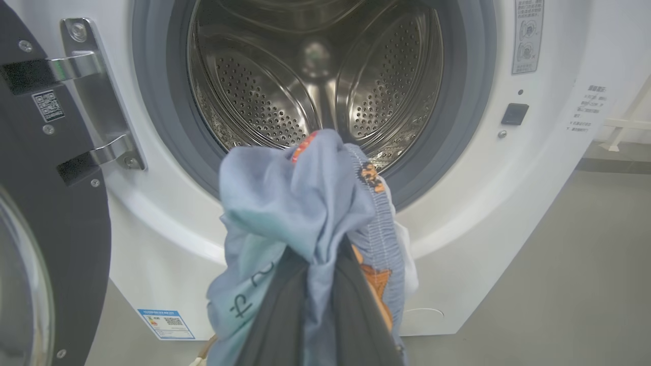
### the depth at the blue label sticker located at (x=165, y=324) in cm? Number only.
41.1

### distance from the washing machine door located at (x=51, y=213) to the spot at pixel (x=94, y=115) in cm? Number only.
9.0

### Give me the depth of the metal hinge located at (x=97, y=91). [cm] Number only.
21.2

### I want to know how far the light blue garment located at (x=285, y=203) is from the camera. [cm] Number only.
8.1

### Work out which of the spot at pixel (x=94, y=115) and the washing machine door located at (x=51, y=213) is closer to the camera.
washing machine door located at (x=51, y=213)

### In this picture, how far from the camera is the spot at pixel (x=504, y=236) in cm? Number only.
32.4

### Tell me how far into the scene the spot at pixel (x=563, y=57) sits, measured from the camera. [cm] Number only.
21.3

